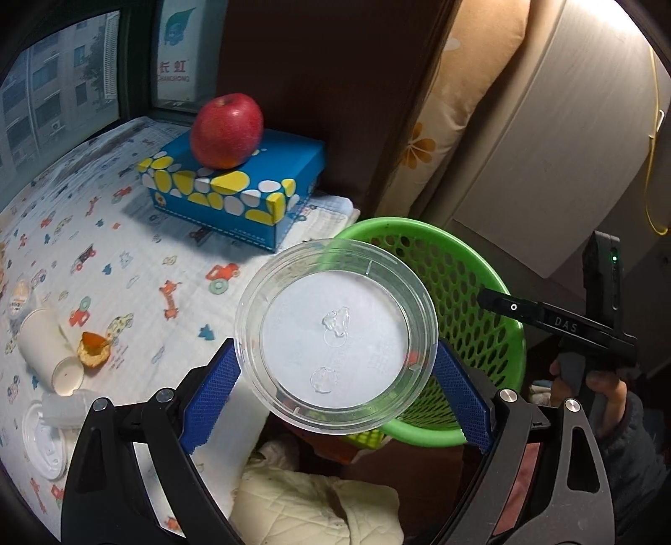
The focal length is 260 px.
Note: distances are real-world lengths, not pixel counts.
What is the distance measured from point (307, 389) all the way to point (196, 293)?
204 millimetres

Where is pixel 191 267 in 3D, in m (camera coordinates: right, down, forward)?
(-0.174, -0.004, 0.273)

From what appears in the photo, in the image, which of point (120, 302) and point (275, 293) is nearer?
point (275, 293)

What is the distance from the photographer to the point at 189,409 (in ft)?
0.212

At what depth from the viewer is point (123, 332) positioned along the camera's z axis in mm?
204

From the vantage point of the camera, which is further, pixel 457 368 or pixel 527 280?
pixel 527 280

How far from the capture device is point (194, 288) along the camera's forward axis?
0.257 metres

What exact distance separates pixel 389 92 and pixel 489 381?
1.053 feet

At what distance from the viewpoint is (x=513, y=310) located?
0.182 meters

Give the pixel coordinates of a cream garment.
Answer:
(315, 503)

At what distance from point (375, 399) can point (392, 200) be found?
697mm

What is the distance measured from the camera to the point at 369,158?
33.8 cm

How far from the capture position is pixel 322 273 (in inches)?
5.29

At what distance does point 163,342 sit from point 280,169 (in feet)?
0.743

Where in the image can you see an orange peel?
(94, 348)

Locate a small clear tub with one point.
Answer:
(67, 411)

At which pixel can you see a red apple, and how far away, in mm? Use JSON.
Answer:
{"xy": [227, 129], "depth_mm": 216}

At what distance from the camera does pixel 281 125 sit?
337 millimetres

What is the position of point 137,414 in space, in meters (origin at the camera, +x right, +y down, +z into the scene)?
(-0.065, 0.046, 0.055)

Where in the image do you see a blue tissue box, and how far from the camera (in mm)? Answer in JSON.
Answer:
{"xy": [235, 188], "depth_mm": 241}

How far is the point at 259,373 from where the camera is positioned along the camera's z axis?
11.0cm

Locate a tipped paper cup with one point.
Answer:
(46, 348)

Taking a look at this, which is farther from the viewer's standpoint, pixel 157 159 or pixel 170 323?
pixel 157 159
